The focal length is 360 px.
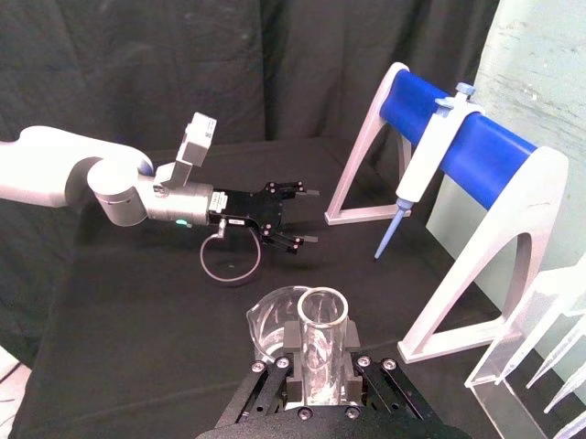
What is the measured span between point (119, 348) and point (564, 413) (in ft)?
1.69

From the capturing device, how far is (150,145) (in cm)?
86.1

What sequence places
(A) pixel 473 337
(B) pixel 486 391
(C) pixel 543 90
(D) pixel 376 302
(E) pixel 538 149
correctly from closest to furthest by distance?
1. (E) pixel 538 149
2. (B) pixel 486 391
3. (A) pixel 473 337
4. (D) pixel 376 302
5. (C) pixel 543 90

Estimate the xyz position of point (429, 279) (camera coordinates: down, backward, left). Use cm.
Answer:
(9.2, -55.8, -21.4)

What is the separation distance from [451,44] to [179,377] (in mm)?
833

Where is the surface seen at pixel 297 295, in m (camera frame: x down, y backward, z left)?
(0.079, -0.375, -0.005)

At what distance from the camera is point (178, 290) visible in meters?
0.51

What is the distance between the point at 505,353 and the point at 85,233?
62.4 centimetres

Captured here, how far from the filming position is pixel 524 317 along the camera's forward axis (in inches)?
13.30

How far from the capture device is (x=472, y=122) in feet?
1.23

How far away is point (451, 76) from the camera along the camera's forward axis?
81.9cm

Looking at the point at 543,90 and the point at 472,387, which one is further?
the point at 543,90

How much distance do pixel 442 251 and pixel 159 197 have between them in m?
0.46

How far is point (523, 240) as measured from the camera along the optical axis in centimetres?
36.0

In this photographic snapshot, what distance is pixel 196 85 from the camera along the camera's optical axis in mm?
784

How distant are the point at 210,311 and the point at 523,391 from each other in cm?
39.2

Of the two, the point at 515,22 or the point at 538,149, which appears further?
the point at 515,22

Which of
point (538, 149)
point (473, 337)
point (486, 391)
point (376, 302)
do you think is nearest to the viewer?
point (538, 149)

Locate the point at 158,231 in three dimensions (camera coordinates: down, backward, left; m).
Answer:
(0.020, -0.611, 0.226)

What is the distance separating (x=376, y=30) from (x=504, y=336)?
26.69 inches

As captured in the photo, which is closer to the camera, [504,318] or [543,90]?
[504,318]

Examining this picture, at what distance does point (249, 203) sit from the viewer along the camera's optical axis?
0.49 meters

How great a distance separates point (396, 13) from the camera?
762 mm
